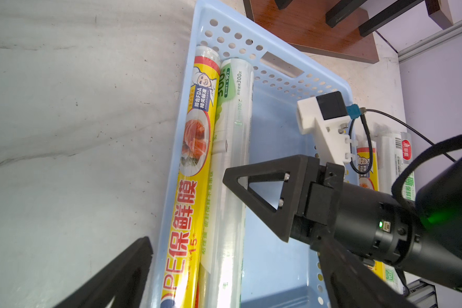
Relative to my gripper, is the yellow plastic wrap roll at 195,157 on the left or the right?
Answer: Left.
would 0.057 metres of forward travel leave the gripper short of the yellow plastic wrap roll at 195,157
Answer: Yes.
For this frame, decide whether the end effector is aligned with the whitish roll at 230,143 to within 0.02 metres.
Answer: Yes.
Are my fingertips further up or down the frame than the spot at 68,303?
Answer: Up.
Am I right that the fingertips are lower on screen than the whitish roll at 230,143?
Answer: Yes.
